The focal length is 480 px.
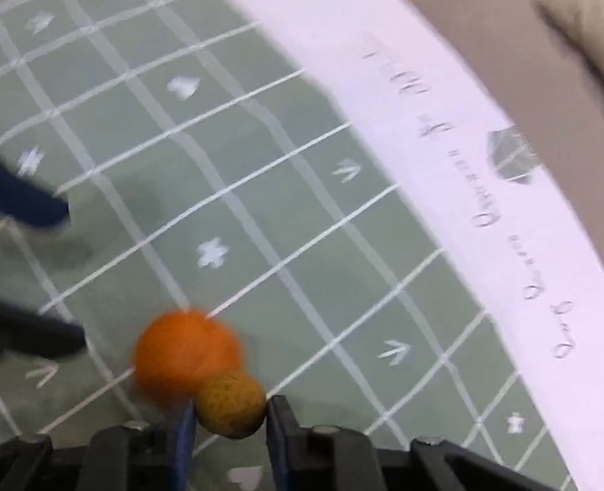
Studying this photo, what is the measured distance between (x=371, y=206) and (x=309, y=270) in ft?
0.191

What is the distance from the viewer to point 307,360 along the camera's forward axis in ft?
0.748

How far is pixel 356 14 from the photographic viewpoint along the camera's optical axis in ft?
1.099

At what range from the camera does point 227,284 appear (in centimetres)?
22.7

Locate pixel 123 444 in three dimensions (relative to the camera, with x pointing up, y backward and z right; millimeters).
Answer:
(-41, -88, -36)

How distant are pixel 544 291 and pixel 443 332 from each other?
104 millimetres

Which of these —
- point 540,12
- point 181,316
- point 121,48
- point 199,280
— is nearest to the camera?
point 181,316

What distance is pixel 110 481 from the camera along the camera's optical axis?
0.071m

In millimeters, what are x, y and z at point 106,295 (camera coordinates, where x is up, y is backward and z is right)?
(-22, -206, -89)

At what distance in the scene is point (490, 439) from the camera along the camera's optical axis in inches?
9.90

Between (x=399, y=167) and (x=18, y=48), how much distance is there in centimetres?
24.2

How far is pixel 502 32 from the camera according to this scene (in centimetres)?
39.9

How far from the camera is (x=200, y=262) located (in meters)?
0.225

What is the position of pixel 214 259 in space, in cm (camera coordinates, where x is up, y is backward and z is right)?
(-0.6, -22.8, -4.2)

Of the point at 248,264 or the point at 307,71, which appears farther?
the point at 307,71

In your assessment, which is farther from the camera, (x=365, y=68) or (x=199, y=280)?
(x=365, y=68)

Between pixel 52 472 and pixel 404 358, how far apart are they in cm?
19.8

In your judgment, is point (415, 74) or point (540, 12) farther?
point (540, 12)

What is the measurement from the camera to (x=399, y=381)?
0.788 ft

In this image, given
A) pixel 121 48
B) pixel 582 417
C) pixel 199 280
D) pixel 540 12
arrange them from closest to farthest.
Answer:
pixel 199 280 < pixel 121 48 < pixel 582 417 < pixel 540 12

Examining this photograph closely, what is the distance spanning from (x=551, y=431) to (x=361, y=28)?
311mm

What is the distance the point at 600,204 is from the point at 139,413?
1.318 ft

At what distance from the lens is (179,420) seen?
114 mm
